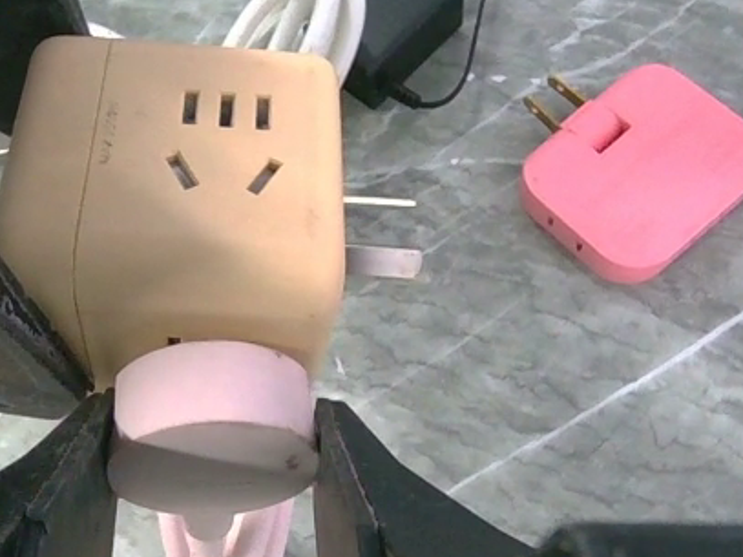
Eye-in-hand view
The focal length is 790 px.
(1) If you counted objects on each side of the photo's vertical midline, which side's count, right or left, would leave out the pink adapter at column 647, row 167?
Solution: left
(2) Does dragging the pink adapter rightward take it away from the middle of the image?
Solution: yes
